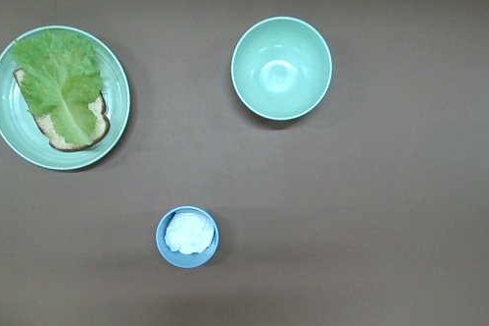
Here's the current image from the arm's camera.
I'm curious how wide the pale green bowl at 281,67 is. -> About 13.5 centimeters
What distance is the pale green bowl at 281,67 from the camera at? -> About 54.0 centimeters
